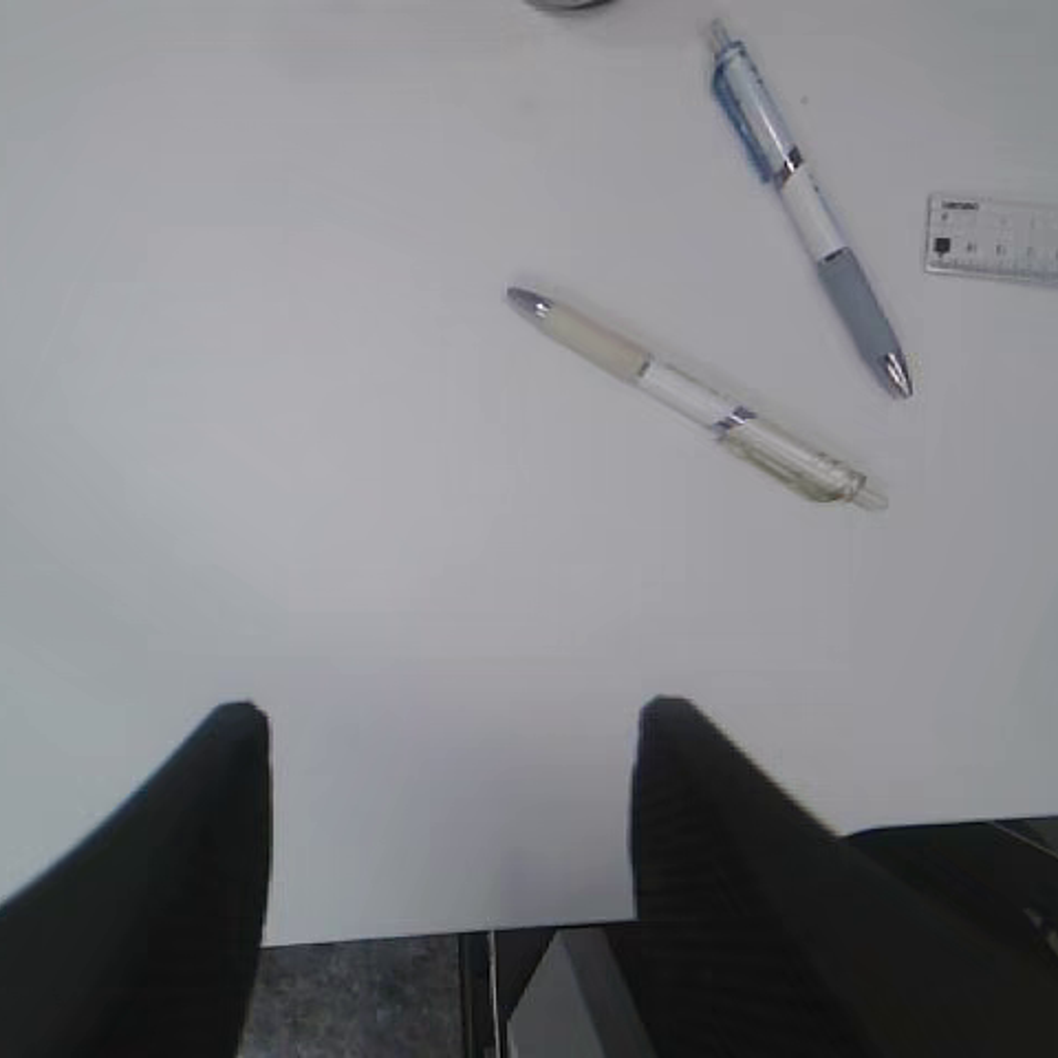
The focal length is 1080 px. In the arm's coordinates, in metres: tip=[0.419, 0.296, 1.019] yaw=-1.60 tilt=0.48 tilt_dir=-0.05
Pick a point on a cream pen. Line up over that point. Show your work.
Cream pen: at (695, 397)
Spot straight below the gripper: (432, 665)
Gap right in the picture ≈ 0.089 m
Gap up in the picture ≈ 0.093 m
Picture right, in the arm's axes = (cos(yaw), sin(yaw)) = (cos(-1.60), sin(-1.60)) = (-0.029, -1.000)
Picture up, in the arm's axes = (-sin(yaw), cos(yaw)) = (1.000, -0.029)
Move = gap right × picture right + gap up × picture up = 0.089 × (-0.029, -1.000) + 0.093 × (1.000, -0.029) = (0.090, -0.092) m
Goal = tip + move = (0.419, 0.296) + (0.090, -0.092) = (0.509, 0.204) m
Distance to move = √(0.090² + (-0.092)²) = 0.129 m
Lined up before moving (within 0.02 m)? 0.129 ≥ 0.02, so no
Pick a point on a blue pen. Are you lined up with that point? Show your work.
Blue pen: at (803, 210)
Spot straight below the gripper: (432, 665)
Gap right in the picture ≈ 0.128 m
Gap up in the picture ≈ 0.159 m
Picture right, in the arm's axes = (cos(yaw), sin(yaw)) = (cos(-1.60), sin(-1.60)) = (-0.029, -1.000)
Picture up, in the arm's axes = (-sin(yaw), cos(yaw)) = (1.000, -0.029)
Move = gap right × picture right + gap up × picture up = 0.128 × (-0.029, -1.000) + 0.159 × (1.000, -0.029) = (0.155, -0.133) m
Goal = tip + move = (0.419, 0.296) + (0.155, -0.133) = (0.574, 0.163) m
Distance to move = √(0.155² + (-0.133)²) = 0.204 m
Lined up (within 0.02 m)? 0.204 ≥ 0.02, so no
